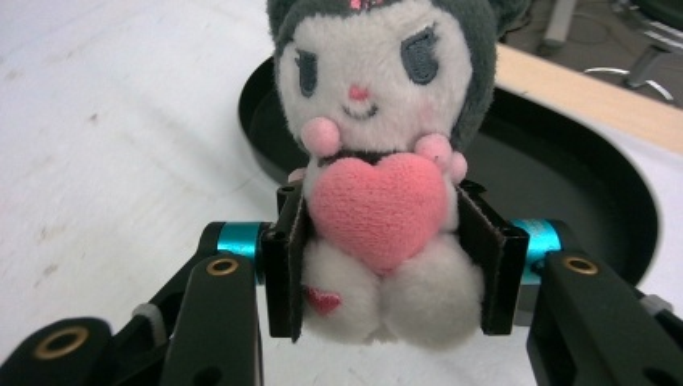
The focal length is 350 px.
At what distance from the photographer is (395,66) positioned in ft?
0.244

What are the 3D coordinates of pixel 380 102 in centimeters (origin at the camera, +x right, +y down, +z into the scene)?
(0.9, -2.0, 7.7)

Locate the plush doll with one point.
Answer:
[379,161]

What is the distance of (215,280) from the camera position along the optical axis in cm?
6.4

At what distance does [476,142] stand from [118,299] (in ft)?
0.906

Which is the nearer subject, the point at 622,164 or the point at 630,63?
the point at 622,164

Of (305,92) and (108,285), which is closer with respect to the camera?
(305,92)

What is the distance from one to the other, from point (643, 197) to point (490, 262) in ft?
0.696

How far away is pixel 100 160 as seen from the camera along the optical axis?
28.3cm

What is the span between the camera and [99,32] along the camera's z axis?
384 millimetres

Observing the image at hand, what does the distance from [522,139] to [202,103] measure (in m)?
0.274

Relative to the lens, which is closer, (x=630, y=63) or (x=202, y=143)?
(x=202, y=143)

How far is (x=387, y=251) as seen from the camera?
0.251 feet

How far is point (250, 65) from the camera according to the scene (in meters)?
0.343

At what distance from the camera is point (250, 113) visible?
29.2cm

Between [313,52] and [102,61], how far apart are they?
0.380 m

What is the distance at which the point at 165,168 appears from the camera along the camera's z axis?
27.6 centimetres

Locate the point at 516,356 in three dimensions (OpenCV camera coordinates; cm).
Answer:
(9.8, 9.2, 19.4)
